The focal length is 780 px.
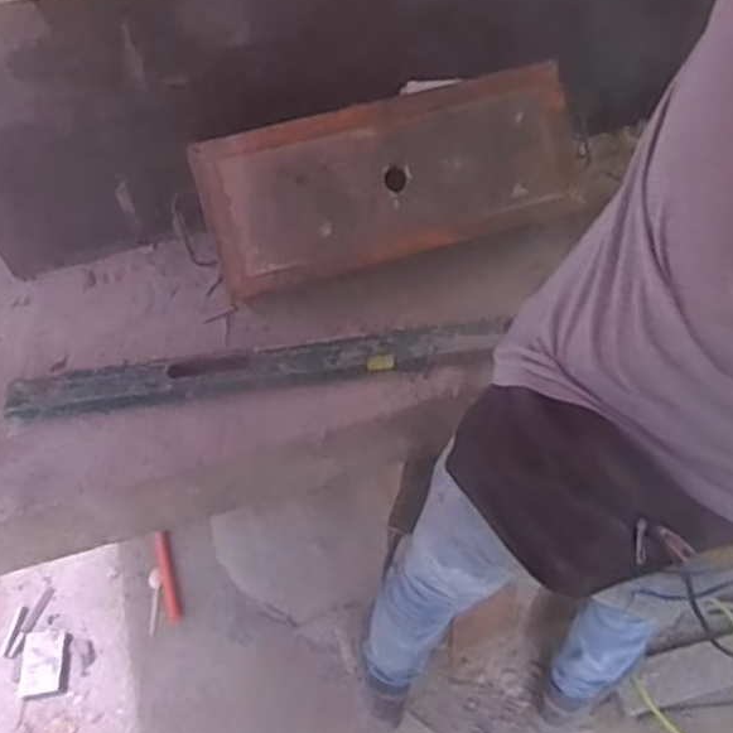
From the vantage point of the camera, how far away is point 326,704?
1.514 metres

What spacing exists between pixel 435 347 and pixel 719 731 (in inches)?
38.42

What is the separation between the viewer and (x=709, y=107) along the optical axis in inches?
24.66

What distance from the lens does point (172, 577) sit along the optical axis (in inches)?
66.62

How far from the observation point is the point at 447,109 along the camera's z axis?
102.5cm

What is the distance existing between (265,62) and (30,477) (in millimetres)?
616

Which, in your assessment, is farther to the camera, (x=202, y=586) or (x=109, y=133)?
(x=202, y=586)

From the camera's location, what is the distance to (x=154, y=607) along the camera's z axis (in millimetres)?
1659

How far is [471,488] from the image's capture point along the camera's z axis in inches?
27.56

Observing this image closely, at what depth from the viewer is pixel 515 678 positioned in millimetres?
1498

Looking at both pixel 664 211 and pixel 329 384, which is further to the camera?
pixel 329 384

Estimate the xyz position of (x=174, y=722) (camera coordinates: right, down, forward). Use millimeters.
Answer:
(-376, 698, 1533)

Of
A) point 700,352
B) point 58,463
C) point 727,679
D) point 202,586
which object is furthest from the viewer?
point 202,586

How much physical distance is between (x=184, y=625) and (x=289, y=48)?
1.167 meters

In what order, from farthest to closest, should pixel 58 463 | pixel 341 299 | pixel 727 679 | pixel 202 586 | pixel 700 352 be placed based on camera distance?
pixel 202 586, pixel 727 679, pixel 341 299, pixel 58 463, pixel 700 352

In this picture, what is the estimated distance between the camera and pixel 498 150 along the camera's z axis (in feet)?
3.420

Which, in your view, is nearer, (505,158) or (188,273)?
(505,158)

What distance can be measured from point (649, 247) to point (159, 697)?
1346 mm

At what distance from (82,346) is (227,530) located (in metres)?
0.716

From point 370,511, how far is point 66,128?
0.968 metres

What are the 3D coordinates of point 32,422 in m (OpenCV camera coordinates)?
(-0.436, 0.072, 1.018)

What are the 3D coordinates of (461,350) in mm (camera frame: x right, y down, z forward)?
(124, -22, 1025)

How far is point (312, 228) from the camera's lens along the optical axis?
1018 millimetres
